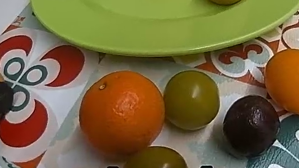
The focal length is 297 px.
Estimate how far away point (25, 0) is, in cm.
23.0
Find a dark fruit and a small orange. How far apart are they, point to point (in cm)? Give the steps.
Dark fruit: pixel (251, 126), depth ≈ 12.3 cm
Small orange: pixel (298, 81), depth ≈ 12.8 cm
Offset across the image ≈ 3.2 cm
Depth offset = 12.8 - 12.3 = 0.5 cm
Total distance = sqrt(offset across the image^2 + depth offset^2) = sqrt(3.2^2 + 0.5^2) = 3.2 cm
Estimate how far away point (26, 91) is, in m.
0.172
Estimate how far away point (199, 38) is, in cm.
15.5
